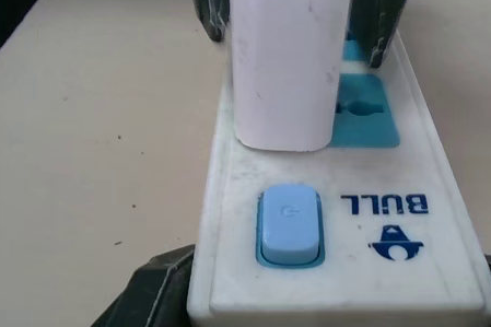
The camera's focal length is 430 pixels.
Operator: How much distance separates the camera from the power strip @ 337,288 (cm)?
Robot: 7.5 centimetres
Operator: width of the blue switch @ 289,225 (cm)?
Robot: 1.2 centimetres
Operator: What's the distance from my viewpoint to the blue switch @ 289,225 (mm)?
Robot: 80 millimetres
